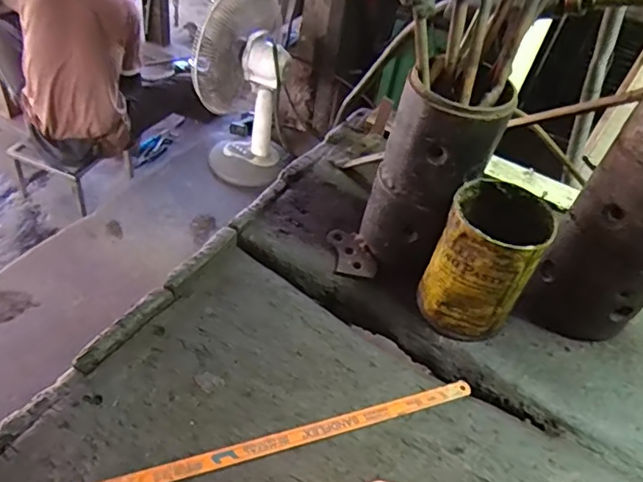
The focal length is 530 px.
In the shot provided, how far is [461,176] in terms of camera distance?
419mm

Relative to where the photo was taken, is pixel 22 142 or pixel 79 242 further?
pixel 22 142

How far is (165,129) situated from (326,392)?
2265 millimetres

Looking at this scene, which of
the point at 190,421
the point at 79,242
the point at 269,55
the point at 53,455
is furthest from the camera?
the point at 269,55

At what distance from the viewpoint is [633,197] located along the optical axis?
388 mm

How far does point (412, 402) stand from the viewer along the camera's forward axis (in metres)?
0.417

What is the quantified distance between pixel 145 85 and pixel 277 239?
1.738 m

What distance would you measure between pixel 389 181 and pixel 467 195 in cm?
6.3

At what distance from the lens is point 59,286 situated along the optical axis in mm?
1429

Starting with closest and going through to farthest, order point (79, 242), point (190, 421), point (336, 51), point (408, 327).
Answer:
point (190, 421) < point (408, 327) < point (79, 242) < point (336, 51)

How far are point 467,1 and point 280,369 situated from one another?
0.305 metres

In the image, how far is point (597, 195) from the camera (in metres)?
0.418

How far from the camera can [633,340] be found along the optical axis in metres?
0.487

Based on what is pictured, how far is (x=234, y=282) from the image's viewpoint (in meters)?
0.469

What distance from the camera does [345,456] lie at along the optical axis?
38.1 centimetres

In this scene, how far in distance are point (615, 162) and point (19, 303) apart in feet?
4.592

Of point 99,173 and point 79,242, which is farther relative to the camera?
point 99,173

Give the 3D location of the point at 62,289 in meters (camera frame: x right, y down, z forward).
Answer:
(-0.720, 0.136, 1.426)

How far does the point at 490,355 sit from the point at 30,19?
174.1cm

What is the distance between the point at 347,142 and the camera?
0.631 metres

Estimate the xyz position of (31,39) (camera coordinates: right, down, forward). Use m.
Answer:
(-0.911, -0.634, 1.607)

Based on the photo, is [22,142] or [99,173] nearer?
[22,142]

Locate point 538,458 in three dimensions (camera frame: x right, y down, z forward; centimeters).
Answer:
(15.6, 15.8, 40.1)
